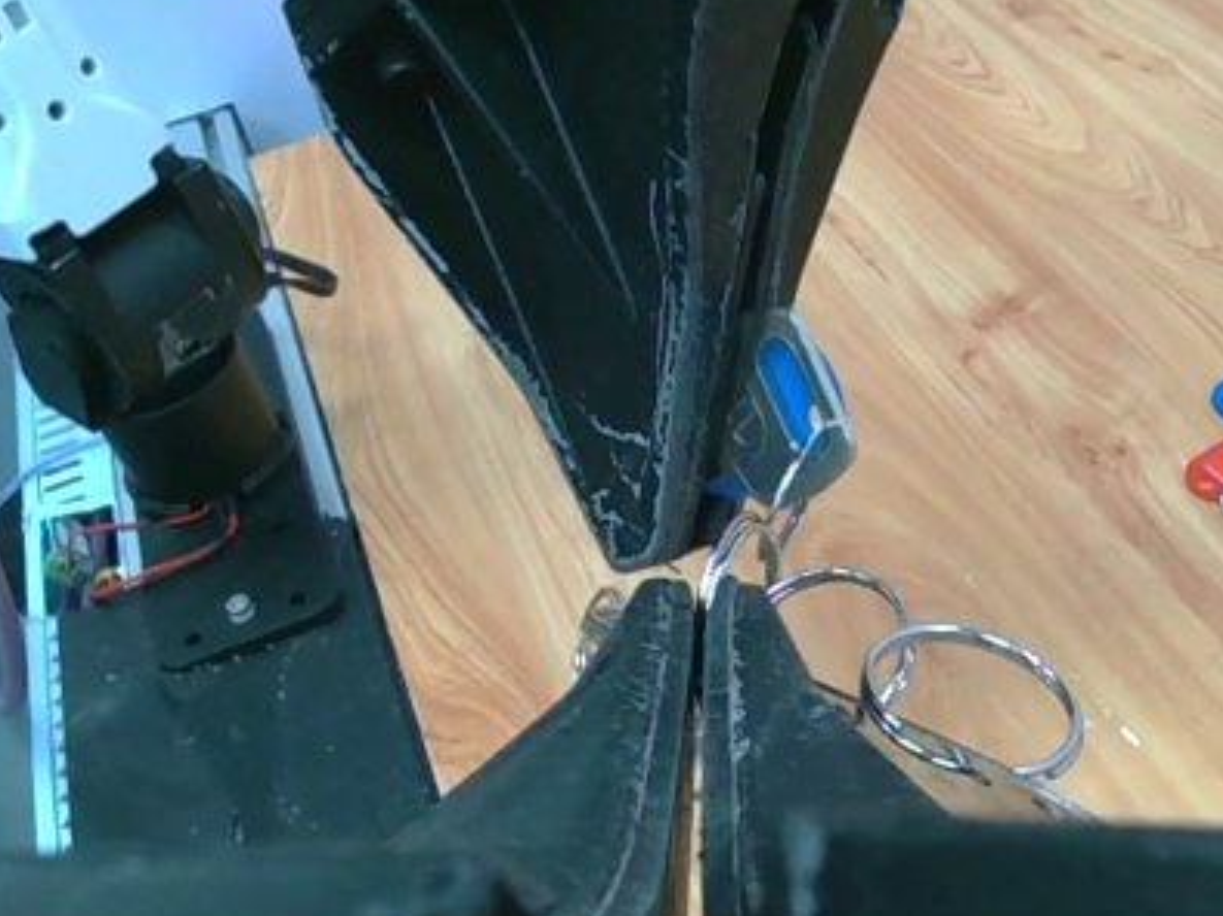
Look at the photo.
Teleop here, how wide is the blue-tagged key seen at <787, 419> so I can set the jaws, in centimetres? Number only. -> 1.5
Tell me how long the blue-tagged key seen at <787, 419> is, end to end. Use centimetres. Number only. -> 2.2
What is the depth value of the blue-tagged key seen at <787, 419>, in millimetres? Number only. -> 163
